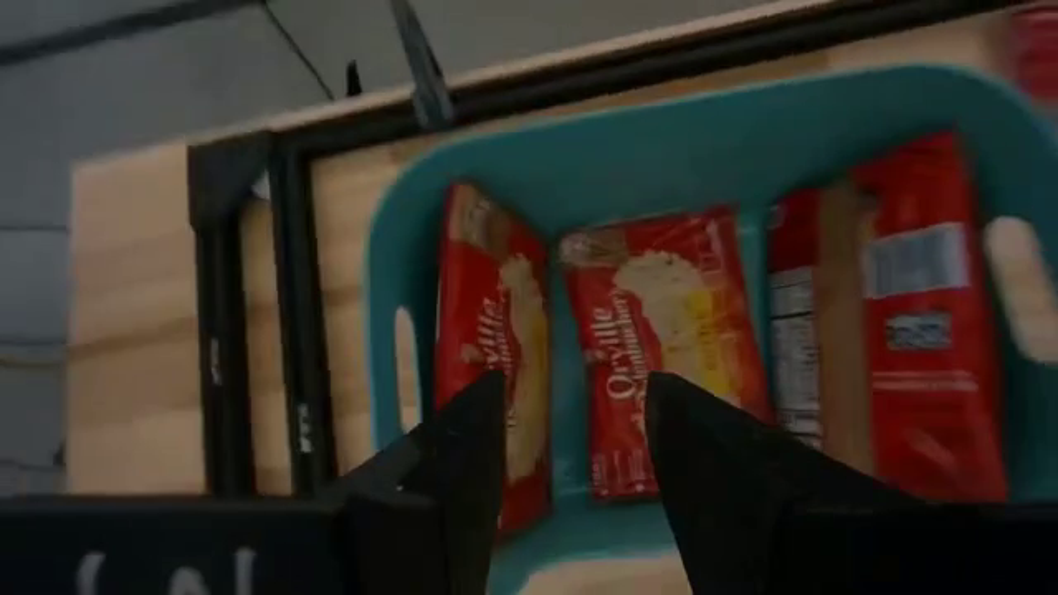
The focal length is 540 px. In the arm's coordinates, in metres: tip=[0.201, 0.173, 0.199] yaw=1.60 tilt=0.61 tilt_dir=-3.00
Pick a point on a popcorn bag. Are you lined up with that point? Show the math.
Popcorn bag: at (493, 255)
Where the gripper would land if it went straight down: (581, 425)
Error right in the image ≈ -0.043 m
Error up in the image ≈ 0.081 m
Image right, in the arm's axes = (cos(yaw), sin(yaw)) = (cos(1.60), sin(1.60)) = (-0.029, 1.000)
Image up, in the arm's axes = (-sin(yaw), cos(yaw)) = (-1.000, -0.029)
Move = error right × image right + error up × image up = -0.043 × (-0.029, 1.000) + 0.081 × (-1.000, -0.029) = (-0.080, -0.045) m
Target = tip + move = (0.201, 0.173) + (-0.080, -0.045) = (0.121, 0.128) m
Distance to move = √((-0.080)² + (-0.045)²) = 0.092 m
Lined up (within 0.02 m)? 0.092 ≥ 0.02, so no
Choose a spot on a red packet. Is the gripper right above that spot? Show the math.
Red packet: at (931, 336)
Where the gripper would land if it went straight down: (581, 425)
Error right in the image ≈ 0.151 m
Error up in the image ≈ 0.034 m
Image right, in the arm's axes = (cos(yaw), sin(yaw)) = (cos(1.60), sin(1.60)) = (-0.029, 1.000)
Image up, in the arm's axes = (-sin(yaw), cos(yaw)) = (-1.000, -0.029)
Move = error right × image right + error up × image up = 0.151 × (-0.029, 1.000) + 0.034 × (-1.000, -0.029) = (-0.038, 0.150) m
Target = tip + move = (0.201, 0.173) + (-0.038, 0.150) = (0.163, 0.323) m
Distance to move = √((-0.038)² + 0.150²) = 0.155 m
Lined up (within 0.02 m)? 0.155 ≥ 0.02, so no
